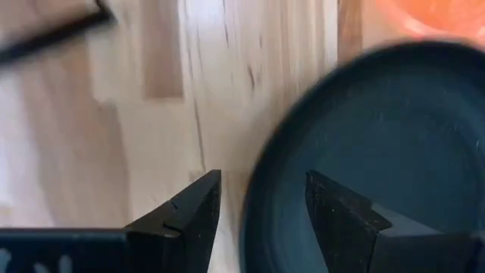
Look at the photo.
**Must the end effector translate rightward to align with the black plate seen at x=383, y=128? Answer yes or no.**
Yes

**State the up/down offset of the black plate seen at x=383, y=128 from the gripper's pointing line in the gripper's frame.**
0.4 inches up

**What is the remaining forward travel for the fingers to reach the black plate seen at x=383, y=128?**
2.0 inches

